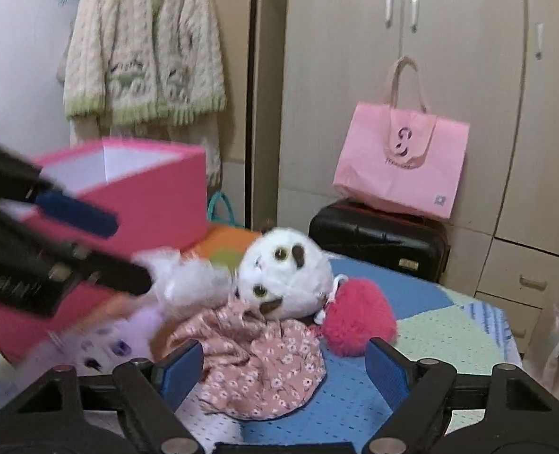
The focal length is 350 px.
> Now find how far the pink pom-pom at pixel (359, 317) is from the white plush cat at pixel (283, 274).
65 millimeters
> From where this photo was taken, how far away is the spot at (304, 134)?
1076 millimeters
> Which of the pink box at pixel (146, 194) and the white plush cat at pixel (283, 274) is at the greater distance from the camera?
The pink box
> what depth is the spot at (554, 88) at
685 millimeters
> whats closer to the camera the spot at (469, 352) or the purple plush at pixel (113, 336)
The purple plush at pixel (113, 336)
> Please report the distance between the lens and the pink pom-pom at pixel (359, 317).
250 millimeters
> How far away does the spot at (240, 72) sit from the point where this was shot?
1219 millimeters
